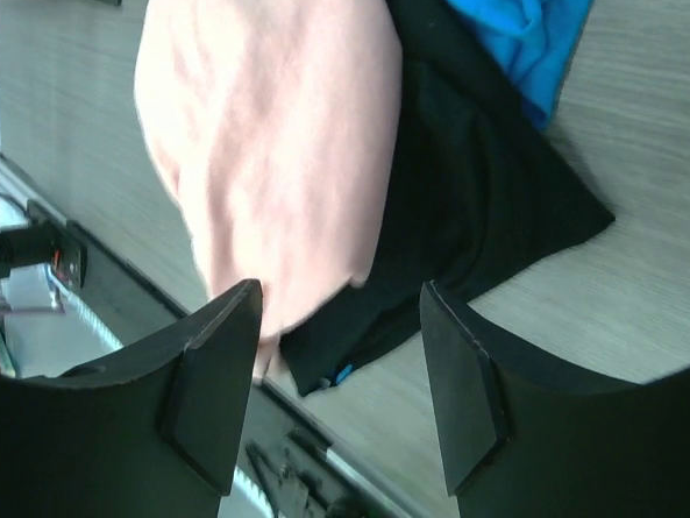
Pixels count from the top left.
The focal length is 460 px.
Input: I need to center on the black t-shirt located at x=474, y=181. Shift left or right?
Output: right
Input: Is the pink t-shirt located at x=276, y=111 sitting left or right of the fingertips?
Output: left
